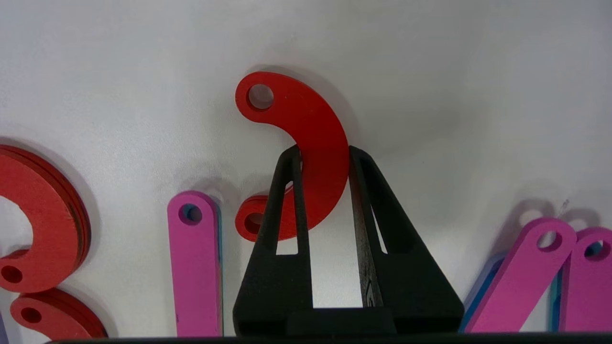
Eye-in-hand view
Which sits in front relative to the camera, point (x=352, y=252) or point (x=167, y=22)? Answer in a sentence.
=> In the depth comparison of point (x=352, y=252) and point (x=167, y=22), the closer one is point (x=167, y=22).
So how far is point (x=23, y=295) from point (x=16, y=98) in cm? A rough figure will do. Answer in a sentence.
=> From point (x=23, y=295) to point (x=16, y=98) it is 9 cm.
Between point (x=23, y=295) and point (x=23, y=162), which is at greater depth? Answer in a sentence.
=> Of point (x=23, y=295) and point (x=23, y=162), the camera is farther from point (x=23, y=295).
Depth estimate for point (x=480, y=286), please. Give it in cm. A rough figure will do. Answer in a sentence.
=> Measured from the camera, point (x=480, y=286) is 14 cm away.
